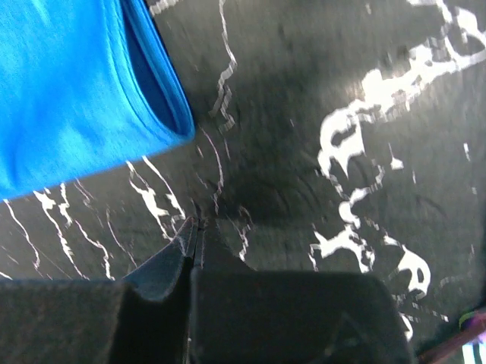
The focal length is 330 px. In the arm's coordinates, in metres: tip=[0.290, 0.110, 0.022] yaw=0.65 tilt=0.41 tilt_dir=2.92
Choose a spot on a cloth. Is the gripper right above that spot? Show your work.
Cloth: pixel (39, 98)
Where the gripper would land: (205, 210)
Gap right in the image ~ -0.070 m
Gap up in the image ~ 0.052 m
Image right, in the arm's axes = (cos(yaw), sin(yaw)) = (cos(0.65), sin(0.65)) = (0.796, 0.605)
Image up, in the arm's axes = (-sin(yaw), cos(yaw)) = (-0.605, 0.796)
Move = gap right * image right + gap up * image up = -0.070 * (0.796, 0.605) + 0.052 * (-0.605, 0.796) = (-0.087, -0.001) m
New position = tip + move = (0.290, 0.110) + (-0.087, -0.001) = (0.203, 0.109) m
Length of the move = sqrt((-0.087)**2 + (-0.001)**2) = 0.087 m
Lined up (within 0.02 m)? 0.087 >= 0.02, so no
